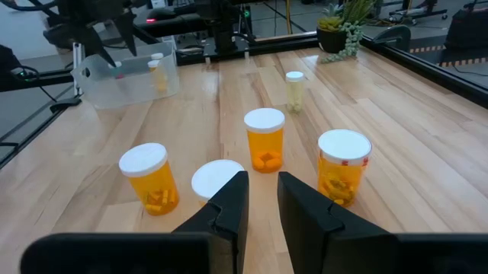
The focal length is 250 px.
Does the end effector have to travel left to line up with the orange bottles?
No
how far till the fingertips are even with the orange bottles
Around 15.7 cm
